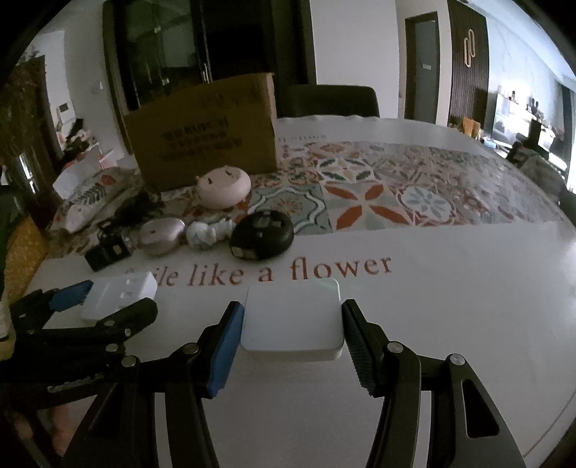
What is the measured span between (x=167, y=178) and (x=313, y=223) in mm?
248

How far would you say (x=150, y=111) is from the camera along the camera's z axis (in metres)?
0.223

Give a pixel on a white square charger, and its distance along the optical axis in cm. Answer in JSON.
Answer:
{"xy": [292, 320], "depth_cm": 10.6}

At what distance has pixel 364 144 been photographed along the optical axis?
15.77 inches

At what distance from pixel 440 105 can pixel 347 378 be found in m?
3.138

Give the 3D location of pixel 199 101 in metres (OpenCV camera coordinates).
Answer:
(-0.120, -0.193, 0.228)

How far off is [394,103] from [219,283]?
1.693 m

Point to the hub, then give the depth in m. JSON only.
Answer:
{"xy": [122, 284], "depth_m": 0.137}

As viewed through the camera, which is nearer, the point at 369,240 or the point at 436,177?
the point at 369,240

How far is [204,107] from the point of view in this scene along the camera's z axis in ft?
0.772

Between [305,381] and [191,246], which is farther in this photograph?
[191,246]

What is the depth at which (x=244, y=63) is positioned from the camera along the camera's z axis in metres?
1.145

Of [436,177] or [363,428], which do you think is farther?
[436,177]

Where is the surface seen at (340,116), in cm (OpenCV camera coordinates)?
(15.7, -41.8, 60.8)

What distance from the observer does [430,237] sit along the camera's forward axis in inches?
7.77

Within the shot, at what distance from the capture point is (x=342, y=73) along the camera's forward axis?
1096 mm

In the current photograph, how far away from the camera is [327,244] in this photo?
0.202 meters

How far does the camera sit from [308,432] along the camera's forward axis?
0.311 feet

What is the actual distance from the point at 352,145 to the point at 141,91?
180.4 cm
